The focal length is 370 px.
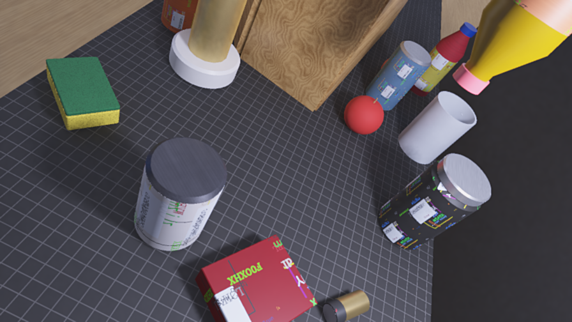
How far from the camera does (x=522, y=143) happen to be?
92.0cm

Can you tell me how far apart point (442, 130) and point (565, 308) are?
13.87 inches

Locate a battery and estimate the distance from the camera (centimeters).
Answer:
(346, 306), 41.2 centimeters

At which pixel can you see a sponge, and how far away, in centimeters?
(82, 92), 43.4 centimeters

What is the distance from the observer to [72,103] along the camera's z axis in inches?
16.52

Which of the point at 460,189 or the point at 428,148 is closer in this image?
the point at 460,189

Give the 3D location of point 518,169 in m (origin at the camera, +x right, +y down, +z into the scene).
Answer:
(0.556, 0.021, 0.885)

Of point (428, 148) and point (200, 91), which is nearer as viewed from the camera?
point (200, 91)

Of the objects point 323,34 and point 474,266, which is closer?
point 323,34

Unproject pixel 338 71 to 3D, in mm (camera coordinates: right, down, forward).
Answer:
(80, -138, 570)

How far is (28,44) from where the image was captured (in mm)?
1336

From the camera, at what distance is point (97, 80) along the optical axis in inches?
17.82

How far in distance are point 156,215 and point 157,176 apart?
0.146 feet

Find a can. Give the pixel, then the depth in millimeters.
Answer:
(178, 192), 317 millimeters

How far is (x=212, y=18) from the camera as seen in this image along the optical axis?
495 millimetres

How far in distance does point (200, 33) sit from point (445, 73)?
1.710ft

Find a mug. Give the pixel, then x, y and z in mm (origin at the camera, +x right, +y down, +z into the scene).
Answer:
(436, 128), at (251, -55, 614)

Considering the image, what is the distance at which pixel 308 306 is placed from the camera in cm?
38.7

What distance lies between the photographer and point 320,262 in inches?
18.25

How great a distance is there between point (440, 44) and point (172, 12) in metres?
0.520

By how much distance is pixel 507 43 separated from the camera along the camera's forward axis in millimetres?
301
